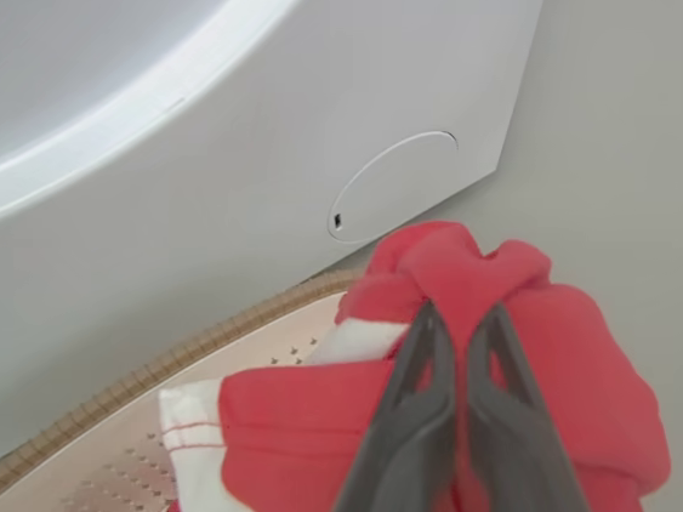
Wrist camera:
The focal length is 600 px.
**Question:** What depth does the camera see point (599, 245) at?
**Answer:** Depth: 51 centimetres.

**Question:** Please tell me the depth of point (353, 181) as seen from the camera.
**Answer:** Estimated at 40 centimetres.

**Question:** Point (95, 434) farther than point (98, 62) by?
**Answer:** Point (95, 434) is 6 centimetres farther back.

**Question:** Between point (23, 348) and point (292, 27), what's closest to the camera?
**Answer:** That would be point (292, 27).

